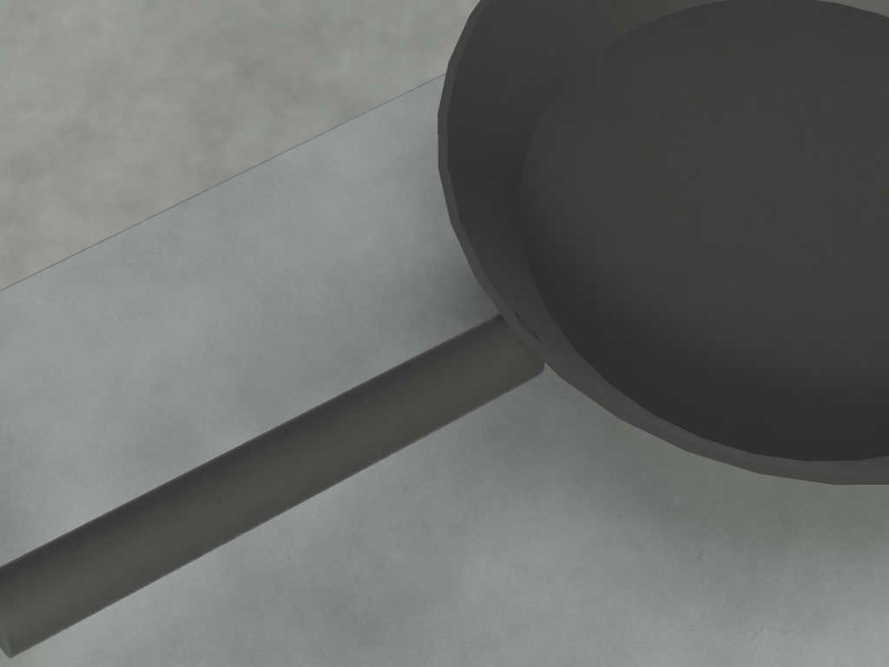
sensor-to-spot at pixel column 144, row 592 distance (meters)	0.49
the spot at pixel column 116, row 559/the spot at pixel column 565, row 388 farther from lens	spot at pixel column 565, row 388
the spot at pixel column 765, row 166 to the spot at pixel column 767, row 298 dist (meters)	0.05
